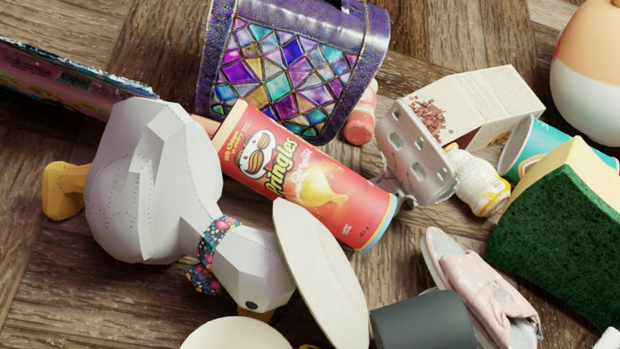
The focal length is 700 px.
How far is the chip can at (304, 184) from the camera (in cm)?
79.6
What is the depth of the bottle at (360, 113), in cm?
96.6
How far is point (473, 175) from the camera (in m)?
0.922
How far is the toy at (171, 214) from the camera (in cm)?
68.0
